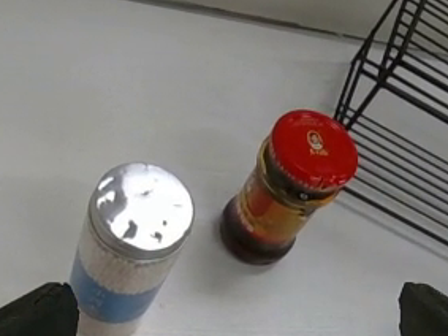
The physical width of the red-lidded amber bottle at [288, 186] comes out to 5.4 centimetres.
